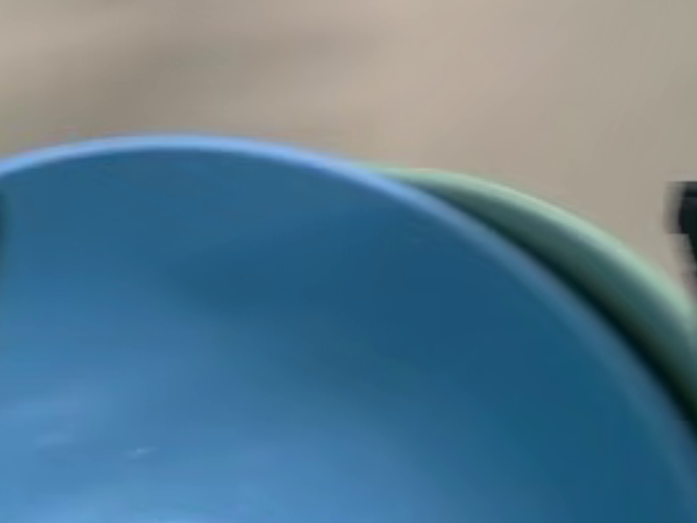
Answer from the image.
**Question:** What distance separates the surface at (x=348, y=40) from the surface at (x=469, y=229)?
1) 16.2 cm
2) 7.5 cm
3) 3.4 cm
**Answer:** 1)

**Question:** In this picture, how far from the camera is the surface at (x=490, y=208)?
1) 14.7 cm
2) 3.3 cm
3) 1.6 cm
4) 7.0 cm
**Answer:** 1)

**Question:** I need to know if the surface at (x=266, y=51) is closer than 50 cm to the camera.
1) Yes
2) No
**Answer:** 1)

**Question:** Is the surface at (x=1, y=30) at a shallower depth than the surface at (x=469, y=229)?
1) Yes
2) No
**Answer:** 2)

